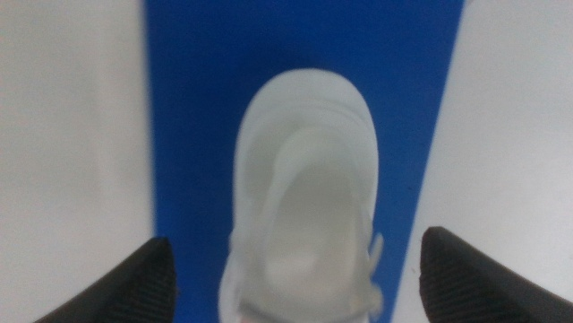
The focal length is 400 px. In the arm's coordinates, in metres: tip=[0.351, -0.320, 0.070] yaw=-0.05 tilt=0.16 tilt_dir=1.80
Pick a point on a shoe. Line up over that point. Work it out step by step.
Shoe: pixel (304, 206)
Where the gripper would land: (304, 223)
Error right in the image ≈ 0.001 m
Error up in the image ≈ 0.006 m
Image right, in the arm's axes = (cos(yaw), sin(yaw)) = (cos(-0.05), sin(-0.05)) = (0.999, -0.050)
Image up, in the arm's axes = (-sin(yaw), cos(yaw)) = (0.050, 0.999)
Move = error right × image right + error up × image up = 0.001 × (0.999, -0.050) + 0.006 × (0.050, 0.999) = (0.001, 0.006) m
Goal = tip + move = (0.351, -0.320) + (0.001, 0.006) = (0.352, -0.314) m
Length of the move = √(0.001² + 0.006²) = 0.006 m
Lined up before moving (within 0.02 m)? 0.006 < 0.02, so yes
